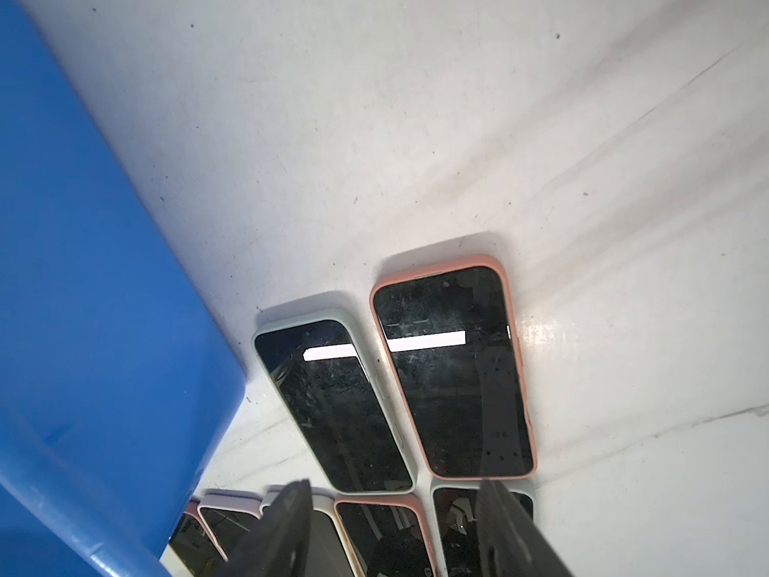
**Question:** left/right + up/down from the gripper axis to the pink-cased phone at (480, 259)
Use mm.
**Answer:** Shift 40 mm right and 31 mm up.

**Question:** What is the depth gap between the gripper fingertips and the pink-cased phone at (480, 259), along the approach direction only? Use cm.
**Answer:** About 9.8 cm, forward only.

